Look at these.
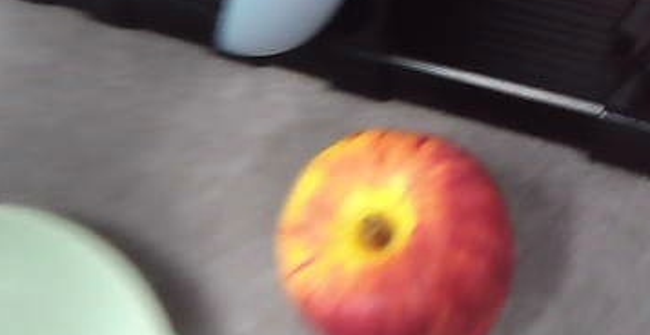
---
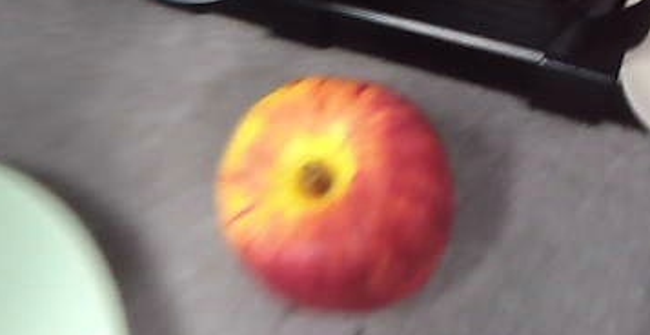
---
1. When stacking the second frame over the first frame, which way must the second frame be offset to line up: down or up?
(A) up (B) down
(B) down
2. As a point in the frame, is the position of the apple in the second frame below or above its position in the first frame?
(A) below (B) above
(B) above
